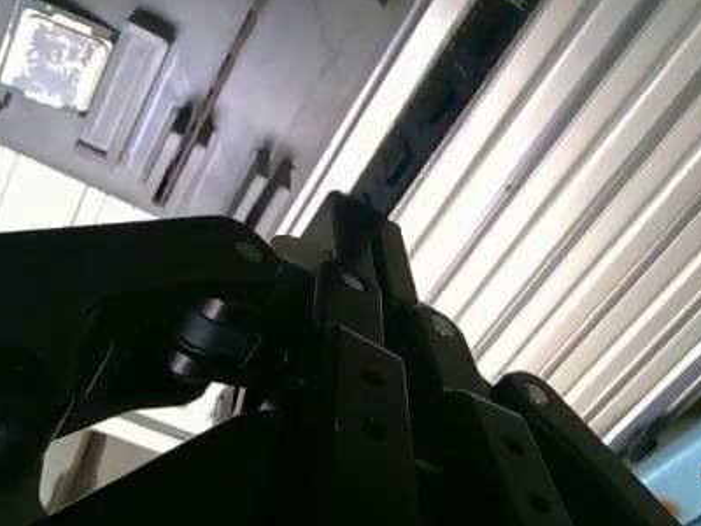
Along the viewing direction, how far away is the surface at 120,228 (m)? The camera is 0.098 meters from the surface at 120,228.
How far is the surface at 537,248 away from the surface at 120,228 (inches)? 10.0 inches
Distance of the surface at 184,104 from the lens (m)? The depth is 0.269 meters.
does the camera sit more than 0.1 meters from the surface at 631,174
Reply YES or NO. YES
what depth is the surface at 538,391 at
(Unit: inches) It's roughly 4.6 inches from the lens.
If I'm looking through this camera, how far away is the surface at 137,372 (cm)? 10.0 centimeters, roughly.
